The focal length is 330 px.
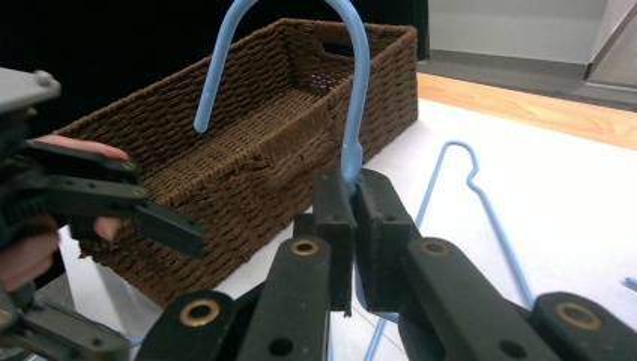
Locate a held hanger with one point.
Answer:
(358, 91)

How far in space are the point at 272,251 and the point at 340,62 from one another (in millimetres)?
303

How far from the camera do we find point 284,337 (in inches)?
1.87

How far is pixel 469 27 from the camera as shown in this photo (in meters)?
1.580

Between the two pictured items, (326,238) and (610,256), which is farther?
(610,256)

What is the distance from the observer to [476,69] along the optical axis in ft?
5.170

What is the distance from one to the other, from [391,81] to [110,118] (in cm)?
35.5

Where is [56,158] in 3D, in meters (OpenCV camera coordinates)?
(-0.152, -0.012, 0.188)

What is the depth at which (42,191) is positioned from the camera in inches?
6.33

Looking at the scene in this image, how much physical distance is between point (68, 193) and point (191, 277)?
154 mm

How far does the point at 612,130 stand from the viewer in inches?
14.52

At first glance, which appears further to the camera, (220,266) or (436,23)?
(436,23)

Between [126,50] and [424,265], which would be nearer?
[424,265]

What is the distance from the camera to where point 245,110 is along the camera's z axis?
55.2 centimetres

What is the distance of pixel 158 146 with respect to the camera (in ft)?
1.562

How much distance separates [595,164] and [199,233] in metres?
0.365

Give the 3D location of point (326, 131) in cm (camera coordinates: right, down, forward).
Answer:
(0.9, -4.9, 33.6)

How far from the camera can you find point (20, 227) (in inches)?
6.58
